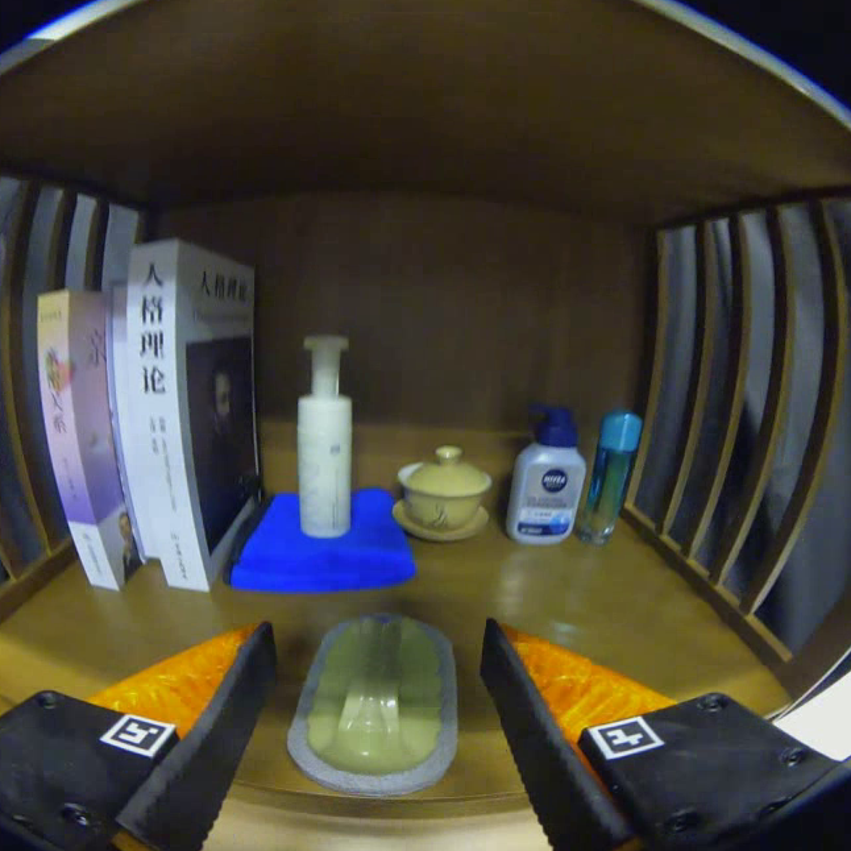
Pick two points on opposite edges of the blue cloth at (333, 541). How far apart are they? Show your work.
True span: about 12.4 cm
Edge pixels: (243, 547), (405, 537)
Apparent span = sqrt((405 - 243)^2 + (547 - 537)^2) = 162 px
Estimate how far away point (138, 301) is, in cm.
20.9
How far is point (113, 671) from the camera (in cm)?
18.8
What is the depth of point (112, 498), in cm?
26.1
